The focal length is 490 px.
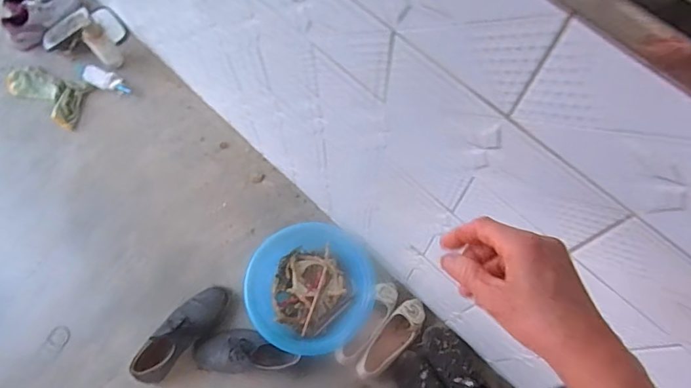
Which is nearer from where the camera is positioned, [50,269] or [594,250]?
[594,250]

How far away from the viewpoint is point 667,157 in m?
0.328

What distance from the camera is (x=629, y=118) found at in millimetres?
331

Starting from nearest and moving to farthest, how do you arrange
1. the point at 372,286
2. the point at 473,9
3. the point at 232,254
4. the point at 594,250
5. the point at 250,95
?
the point at 473,9 → the point at 594,250 → the point at 250,95 → the point at 372,286 → the point at 232,254

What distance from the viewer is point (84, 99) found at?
4.706ft

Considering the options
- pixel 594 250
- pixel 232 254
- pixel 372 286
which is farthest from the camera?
pixel 232 254

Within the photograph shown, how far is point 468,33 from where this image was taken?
0.387 m

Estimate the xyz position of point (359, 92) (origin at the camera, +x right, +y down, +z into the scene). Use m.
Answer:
(0.017, -0.124, 0.594)

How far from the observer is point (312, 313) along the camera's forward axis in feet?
3.933

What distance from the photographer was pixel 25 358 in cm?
119.4

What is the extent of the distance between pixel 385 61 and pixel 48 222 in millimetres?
1172

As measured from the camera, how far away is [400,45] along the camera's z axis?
18.60 inches

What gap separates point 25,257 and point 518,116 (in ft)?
4.366

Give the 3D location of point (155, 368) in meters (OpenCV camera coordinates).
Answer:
(-0.439, 0.404, 1.134)

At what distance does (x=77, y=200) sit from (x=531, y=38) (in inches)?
51.05

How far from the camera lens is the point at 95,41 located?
137.7 cm

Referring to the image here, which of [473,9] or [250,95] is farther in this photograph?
[250,95]

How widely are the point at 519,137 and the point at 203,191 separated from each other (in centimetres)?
107.4

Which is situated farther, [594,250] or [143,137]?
[143,137]

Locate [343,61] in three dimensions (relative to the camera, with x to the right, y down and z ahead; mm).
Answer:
(-2, -155, 575)

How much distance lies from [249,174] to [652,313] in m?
1.067

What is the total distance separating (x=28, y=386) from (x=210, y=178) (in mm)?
662

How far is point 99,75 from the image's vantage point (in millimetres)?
1409
